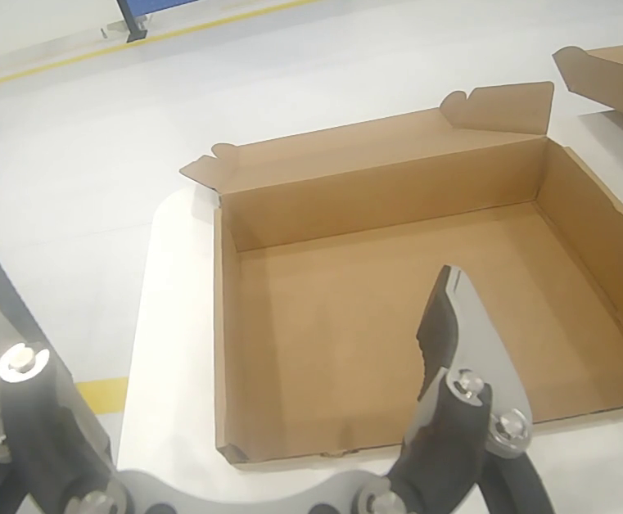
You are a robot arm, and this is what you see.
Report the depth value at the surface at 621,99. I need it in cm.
45.3 cm
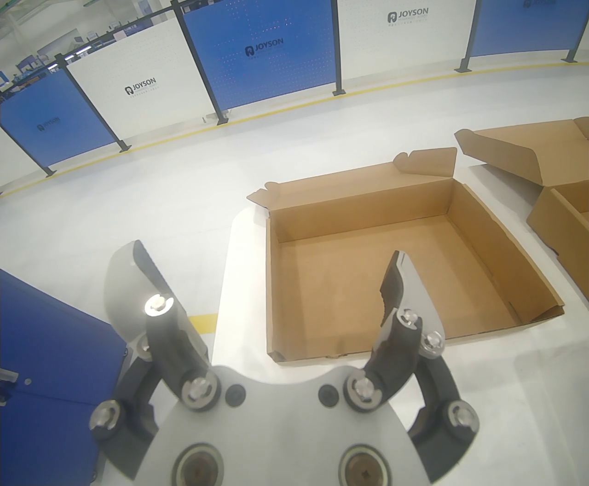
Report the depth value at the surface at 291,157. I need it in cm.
200.4 cm
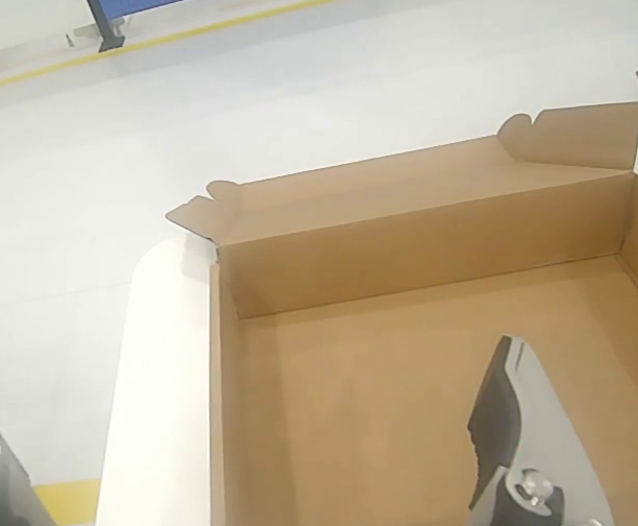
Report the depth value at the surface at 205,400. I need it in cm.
35.5 cm
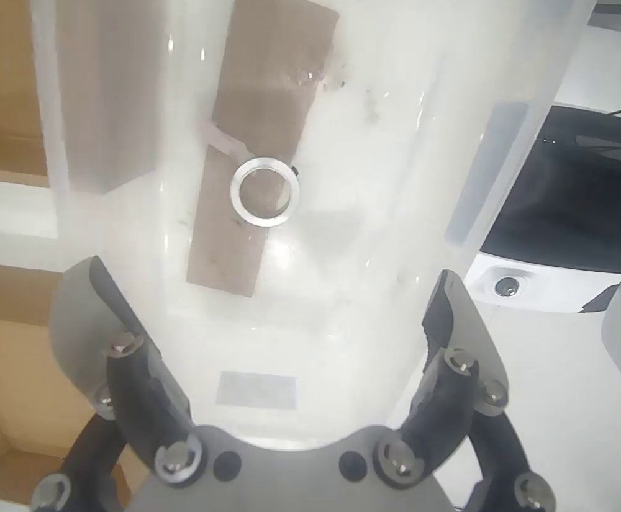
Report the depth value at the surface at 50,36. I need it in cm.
9.6 cm
